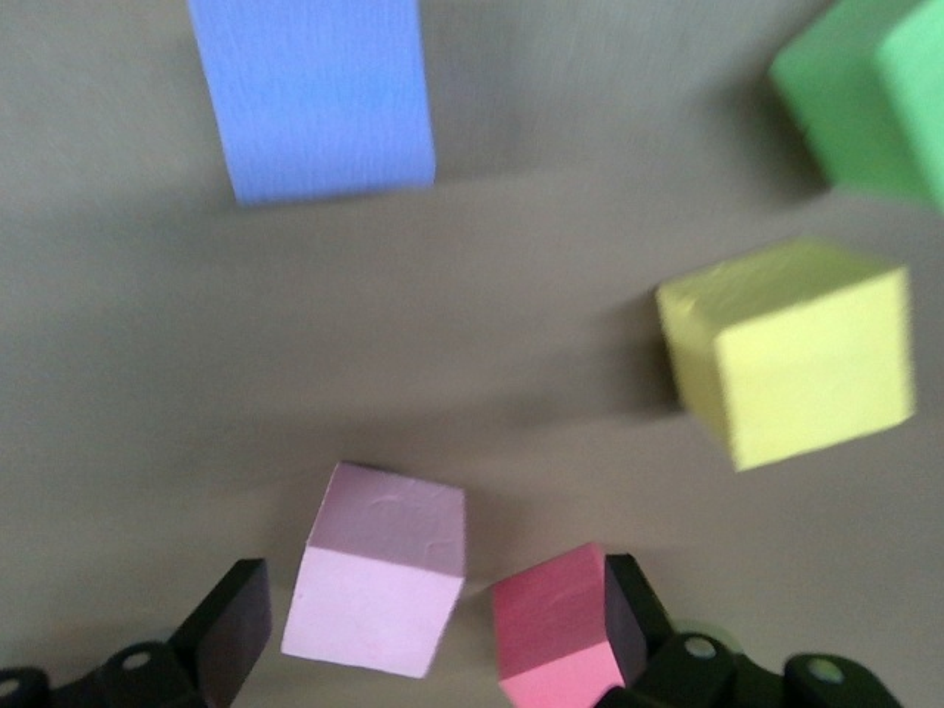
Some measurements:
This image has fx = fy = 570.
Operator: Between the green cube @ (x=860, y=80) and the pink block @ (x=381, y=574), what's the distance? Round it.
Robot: 23 centimeters
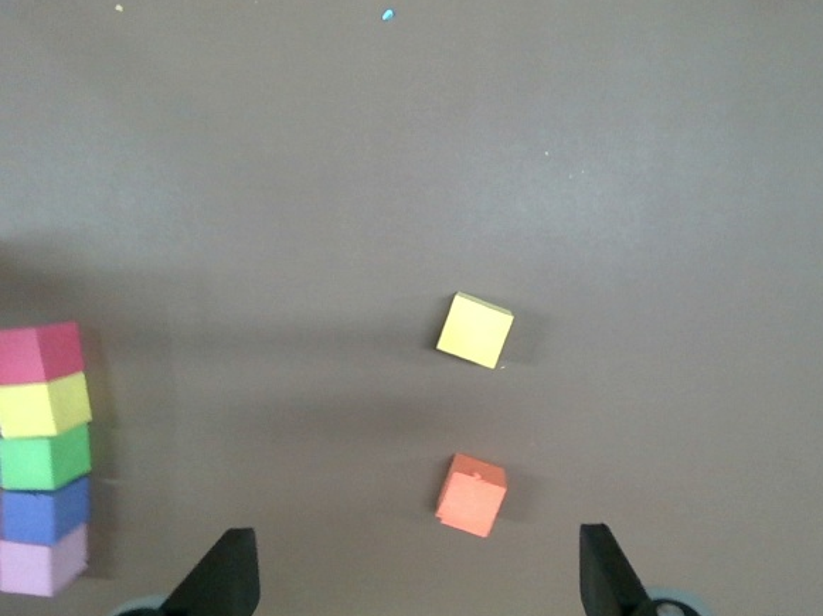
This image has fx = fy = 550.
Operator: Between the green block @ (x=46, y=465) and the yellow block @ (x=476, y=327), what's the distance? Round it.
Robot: 50 centimeters
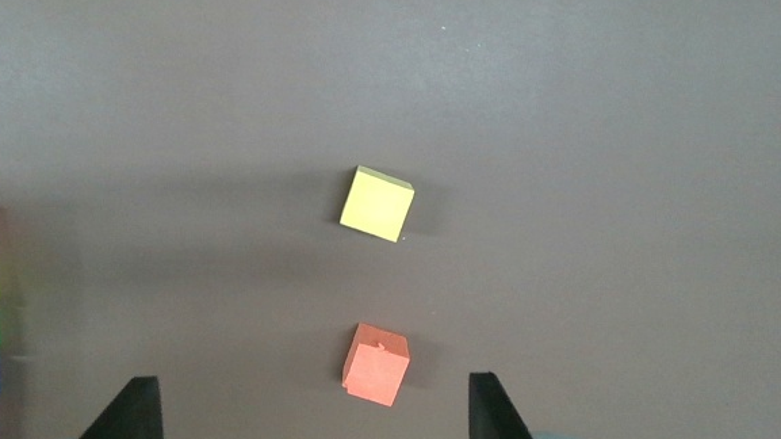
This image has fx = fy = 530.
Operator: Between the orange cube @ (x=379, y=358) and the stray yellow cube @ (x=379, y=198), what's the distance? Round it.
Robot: 18 centimeters
